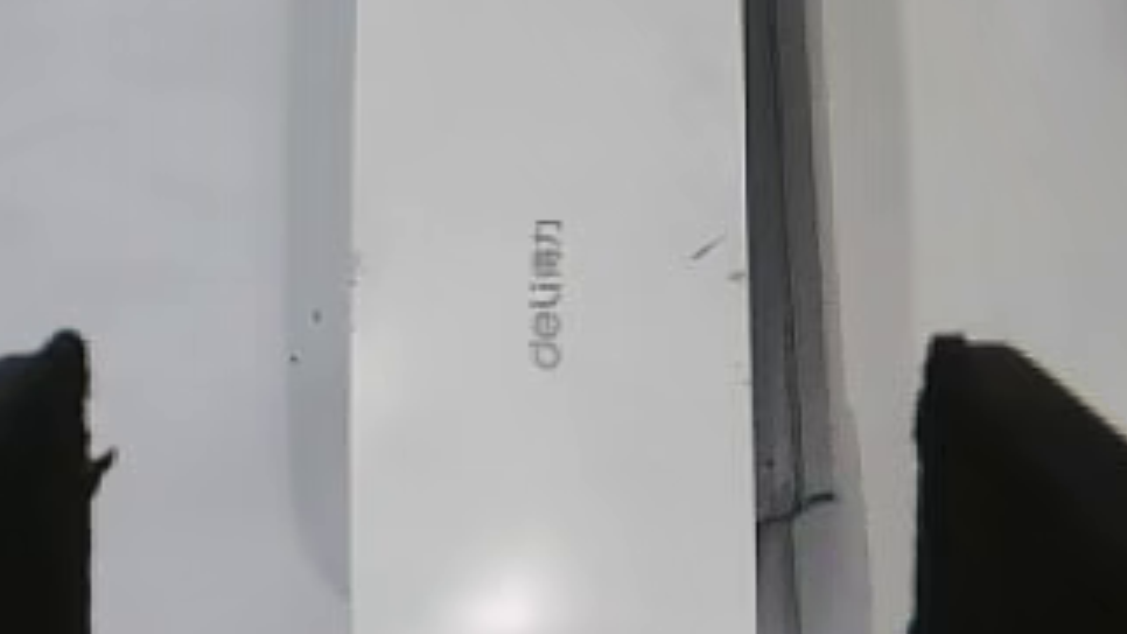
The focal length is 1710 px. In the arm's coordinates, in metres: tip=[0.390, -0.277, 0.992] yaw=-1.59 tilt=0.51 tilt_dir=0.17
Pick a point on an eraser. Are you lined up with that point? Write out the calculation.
Eraser: pixel (544, 317)
Going straight down, the gripper lands at: (569, 330)
Error right in the picture ≈ -0.004 m
Error up in the picture ≈ 0.002 m
Picture right, in the arm's axes = (cos(yaw), sin(yaw)) = (cos(-1.59), sin(-1.59)) = (-0.019, -1.000)
Picture up, in the arm's axes = (-sin(yaw), cos(yaw)) = (1.000, -0.019)
Move = error right × picture right + error up × picture up = -0.004 × (-0.019, -1.000) + 0.002 × (1.000, -0.019) = (0.002, 0.004) m
Goal = tip + move = (0.390, -0.277) + (0.002, 0.004) = (0.392, -0.273) m
Distance to move = √(0.002² + 0.004²) = 0.004 m
Lined up (within 0.02 m)? 0.004 < 0.02, so yes
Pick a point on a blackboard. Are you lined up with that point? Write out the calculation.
Blackboard: pixel (554, 96)
Going straight down, the gripper lands at: (569, 330)
Error right in the picture ≈ -0.002 m
Error up in the picture ≈ 0.036 m
Picture right, in the arm's axes = (cos(yaw), sin(yaw)) = (cos(-1.59), sin(-1.59)) = (-0.019, -1.000)
Picture up, in the arm's axes = (-sin(yaw), cos(yaw)) = (1.000, -0.019)
Move = error right × picture right + error up × picture up = -0.002 × (-0.019, -1.000) + 0.036 × (1.000, -0.019) = (0.036, 0.001) m
Goal = tip + move = (0.390, -0.277) + (0.036, 0.001) = (0.426, -0.276) m
Distance to move = √(0.036² + 0.001²) = 0.036 m
Lined up (within 0.02 m)? 0.036 ≥ 0.02, so no
